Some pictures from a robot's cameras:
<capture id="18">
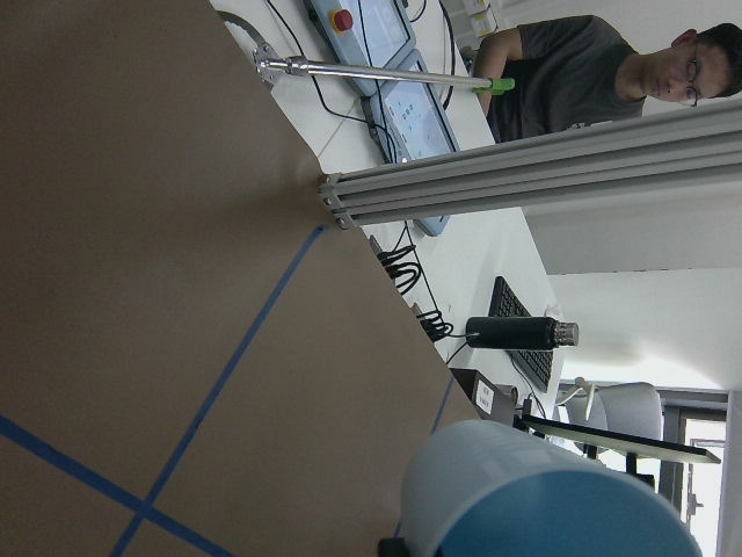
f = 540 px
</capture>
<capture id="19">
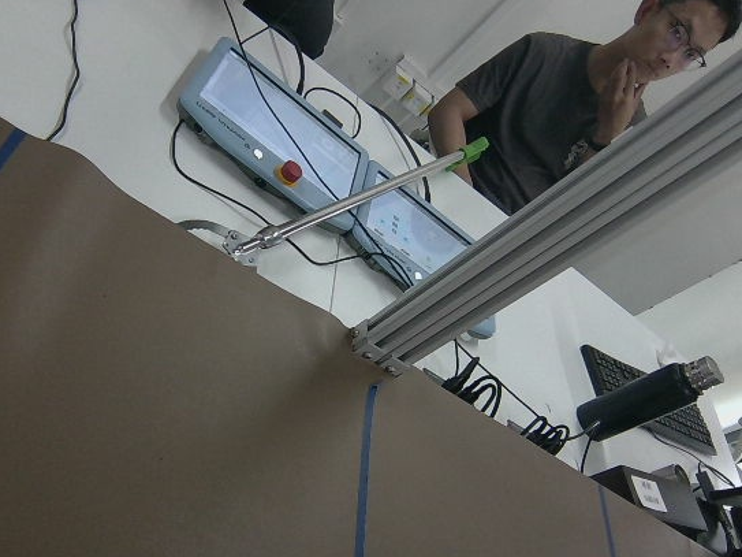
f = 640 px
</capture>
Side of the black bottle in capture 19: right.
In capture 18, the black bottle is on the right.
